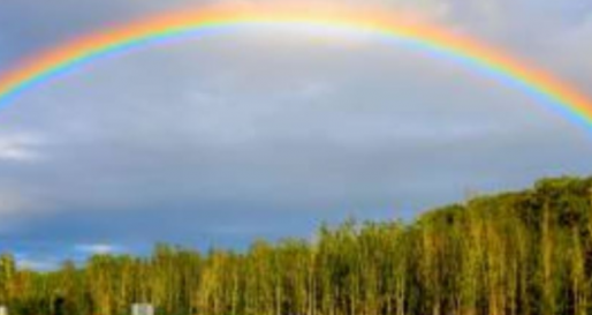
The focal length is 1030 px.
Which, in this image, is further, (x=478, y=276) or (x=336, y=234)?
(x=336, y=234)

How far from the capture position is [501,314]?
2247 inches

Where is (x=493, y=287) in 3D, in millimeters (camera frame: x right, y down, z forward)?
(10605, 6975, 55964)

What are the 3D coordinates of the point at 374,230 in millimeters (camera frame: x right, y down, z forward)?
(5275, 4840, 69490)

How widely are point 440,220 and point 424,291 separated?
11.9m

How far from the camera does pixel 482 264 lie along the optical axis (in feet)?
189

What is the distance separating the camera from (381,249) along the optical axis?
2622 inches

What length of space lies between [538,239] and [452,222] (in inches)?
652

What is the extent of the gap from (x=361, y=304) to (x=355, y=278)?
6.23 ft

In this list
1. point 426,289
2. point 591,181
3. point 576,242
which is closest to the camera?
point 576,242

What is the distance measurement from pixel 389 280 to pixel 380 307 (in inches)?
122

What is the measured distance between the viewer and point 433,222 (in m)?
74.4

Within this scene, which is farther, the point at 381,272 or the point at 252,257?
the point at 252,257

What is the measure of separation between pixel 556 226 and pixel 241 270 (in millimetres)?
25130

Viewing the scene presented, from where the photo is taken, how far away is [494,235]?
56.9m

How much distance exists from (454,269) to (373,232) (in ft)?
31.2

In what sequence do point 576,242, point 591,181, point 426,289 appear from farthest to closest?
point 591,181
point 426,289
point 576,242

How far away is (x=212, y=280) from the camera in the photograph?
80042 mm

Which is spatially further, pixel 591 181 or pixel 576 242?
pixel 591 181

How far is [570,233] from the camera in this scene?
2510 inches

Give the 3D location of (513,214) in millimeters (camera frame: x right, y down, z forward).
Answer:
(14790, 3834, 70791)

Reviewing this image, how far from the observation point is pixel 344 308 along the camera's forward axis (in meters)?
70.5

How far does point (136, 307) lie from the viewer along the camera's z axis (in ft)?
179
